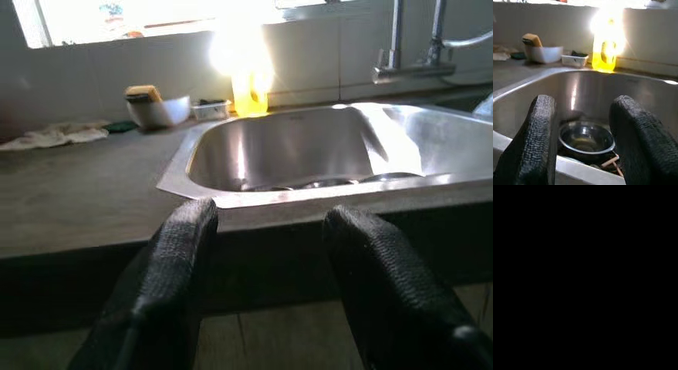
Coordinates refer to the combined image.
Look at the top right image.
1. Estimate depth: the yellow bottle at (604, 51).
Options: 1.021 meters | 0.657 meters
0.657 meters
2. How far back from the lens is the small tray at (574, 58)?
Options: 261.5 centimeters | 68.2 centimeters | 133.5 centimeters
68.2 centimeters
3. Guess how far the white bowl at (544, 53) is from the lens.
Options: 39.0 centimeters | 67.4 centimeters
67.4 centimeters
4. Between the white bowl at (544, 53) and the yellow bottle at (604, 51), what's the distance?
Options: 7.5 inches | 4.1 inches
7.5 inches
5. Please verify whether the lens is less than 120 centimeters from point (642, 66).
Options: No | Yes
Yes
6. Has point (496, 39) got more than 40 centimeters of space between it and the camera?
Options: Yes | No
Yes
